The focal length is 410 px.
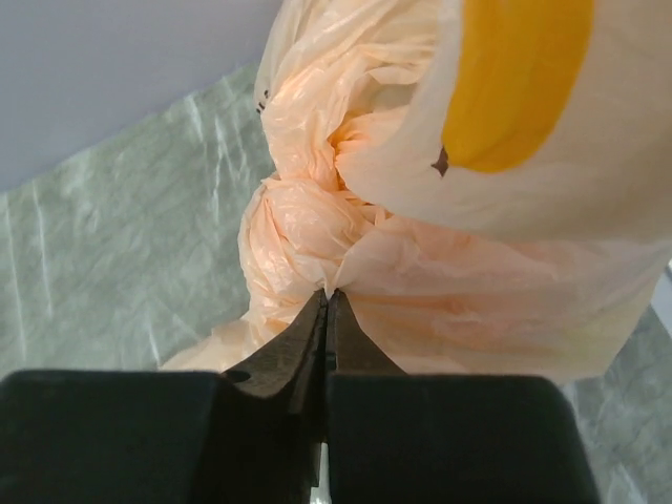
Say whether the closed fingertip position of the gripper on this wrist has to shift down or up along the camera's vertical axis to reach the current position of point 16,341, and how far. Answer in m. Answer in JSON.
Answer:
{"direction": "down", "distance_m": 0.030}

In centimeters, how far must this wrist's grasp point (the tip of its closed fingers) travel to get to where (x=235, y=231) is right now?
9.1

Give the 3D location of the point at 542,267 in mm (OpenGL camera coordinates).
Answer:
(73, -6, -150)

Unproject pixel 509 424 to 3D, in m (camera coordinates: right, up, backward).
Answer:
(0.013, -0.013, -0.031)

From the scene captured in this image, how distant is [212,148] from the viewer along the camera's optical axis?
0.222m

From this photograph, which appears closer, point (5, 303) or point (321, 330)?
point (321, 330)

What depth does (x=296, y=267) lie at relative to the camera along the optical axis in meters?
0.140

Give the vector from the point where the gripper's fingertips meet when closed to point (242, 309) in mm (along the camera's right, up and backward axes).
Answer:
(-48, -12, -66)

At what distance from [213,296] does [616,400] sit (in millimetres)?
215

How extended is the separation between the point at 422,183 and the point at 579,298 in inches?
3.02

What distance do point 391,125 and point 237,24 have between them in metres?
0.115

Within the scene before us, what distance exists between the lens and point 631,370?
0.210m

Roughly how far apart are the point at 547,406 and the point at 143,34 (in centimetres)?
21.2

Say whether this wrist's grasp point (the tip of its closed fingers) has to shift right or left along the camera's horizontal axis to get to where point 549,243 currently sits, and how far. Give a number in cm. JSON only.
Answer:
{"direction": "right", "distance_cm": 8.0}

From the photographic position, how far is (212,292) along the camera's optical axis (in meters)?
0.216

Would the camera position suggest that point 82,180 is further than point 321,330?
Yes

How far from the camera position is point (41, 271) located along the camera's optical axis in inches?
8.57

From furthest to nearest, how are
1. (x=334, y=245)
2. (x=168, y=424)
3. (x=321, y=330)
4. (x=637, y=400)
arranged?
(x=637, y=400)
(x=334, y=245)
(x=321, y=330)
(x=168, y=424)

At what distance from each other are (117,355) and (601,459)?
254 millimetres

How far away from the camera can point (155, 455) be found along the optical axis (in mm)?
30

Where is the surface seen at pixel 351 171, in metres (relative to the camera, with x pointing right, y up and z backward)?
(0.002, 0.027, -0.143)

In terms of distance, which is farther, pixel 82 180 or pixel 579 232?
pixel 82 180

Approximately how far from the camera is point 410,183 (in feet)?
0.472

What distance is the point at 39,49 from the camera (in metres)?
0.164

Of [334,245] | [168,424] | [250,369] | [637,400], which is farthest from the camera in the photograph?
[637,400]

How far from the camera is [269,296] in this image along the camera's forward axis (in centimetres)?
14.5
